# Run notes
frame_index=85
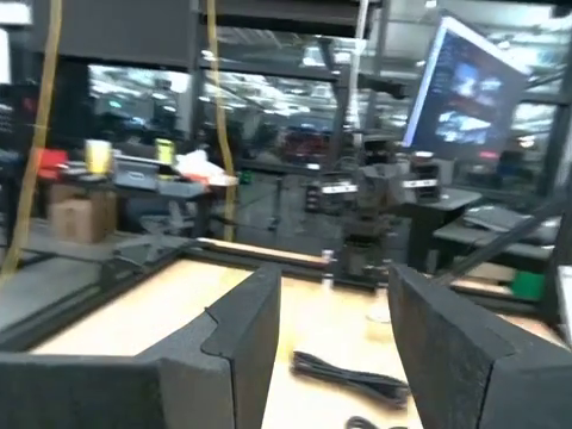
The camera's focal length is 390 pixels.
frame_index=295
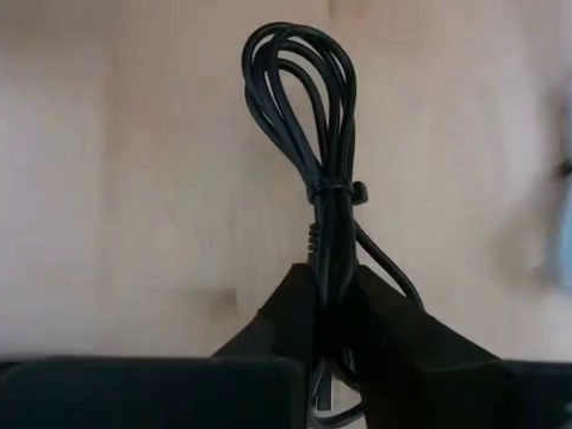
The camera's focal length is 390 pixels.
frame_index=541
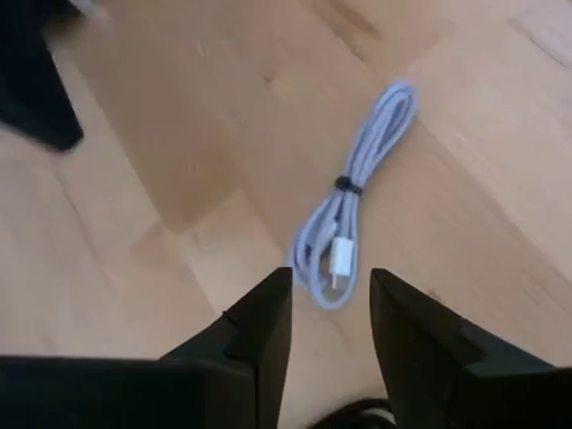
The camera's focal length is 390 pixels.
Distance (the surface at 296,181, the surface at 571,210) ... 14 centimeters
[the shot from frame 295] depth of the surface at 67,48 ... 17 centimeters
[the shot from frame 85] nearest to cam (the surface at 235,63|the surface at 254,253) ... the surface at 254,253
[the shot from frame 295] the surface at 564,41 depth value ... 20 centimeters
